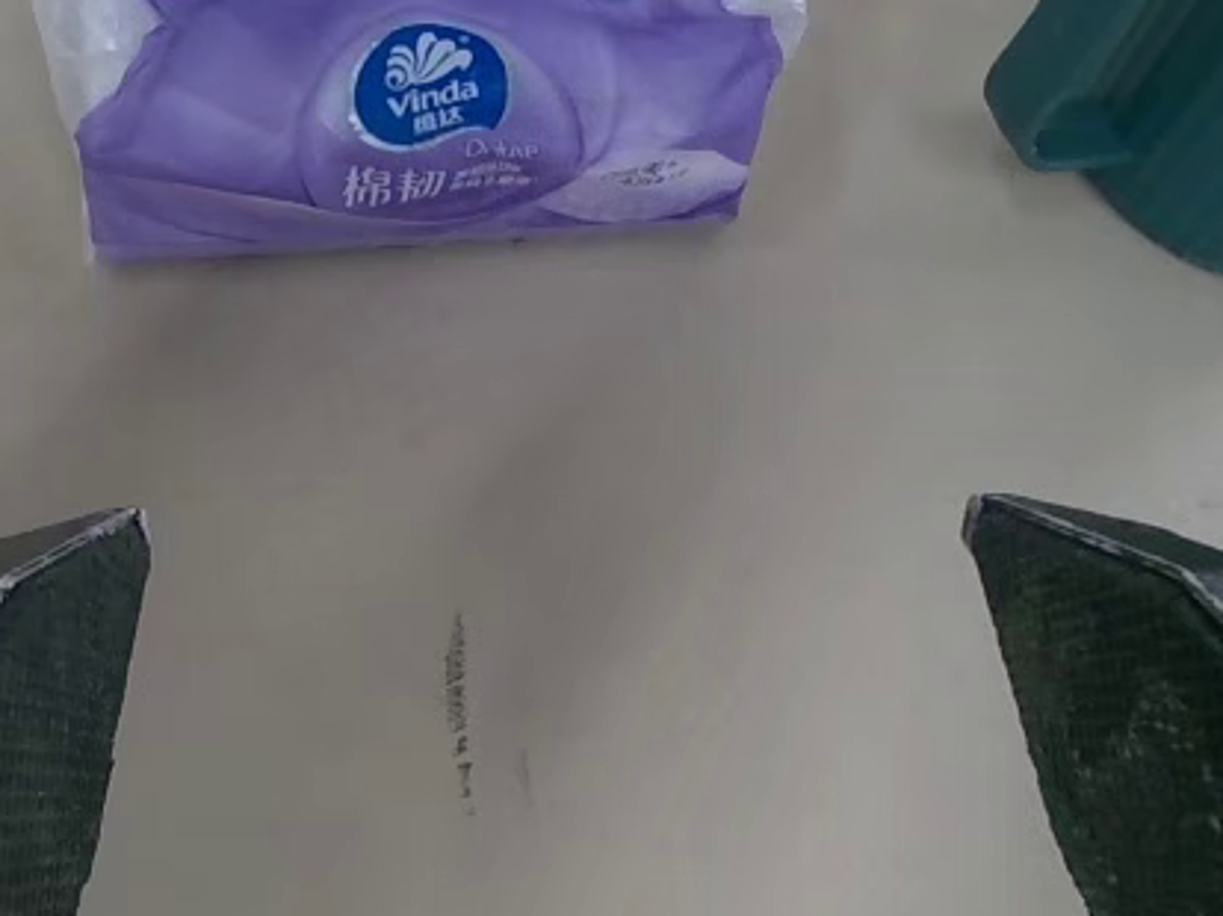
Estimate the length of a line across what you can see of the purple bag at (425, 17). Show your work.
Physical size ≈ 12.7 cm
Opposite edges: (40, 21), (802, 14)
Size in the image = √((802 − 40)² + (21 − 14)²) = 762 px
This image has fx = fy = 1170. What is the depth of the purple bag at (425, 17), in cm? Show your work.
Distance = focal length × physical size ÷ size in the image = 1170 × 12.7 ÷ 762 = 19.5 cm
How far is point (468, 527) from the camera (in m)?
0.185
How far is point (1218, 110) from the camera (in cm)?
20.7
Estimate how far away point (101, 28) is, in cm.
18.6
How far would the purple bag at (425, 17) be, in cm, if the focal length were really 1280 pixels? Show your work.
Distance = focal length × physical size ÷ size in the image = 1280 × 12.7 ÷ 762 = 21.3 cm
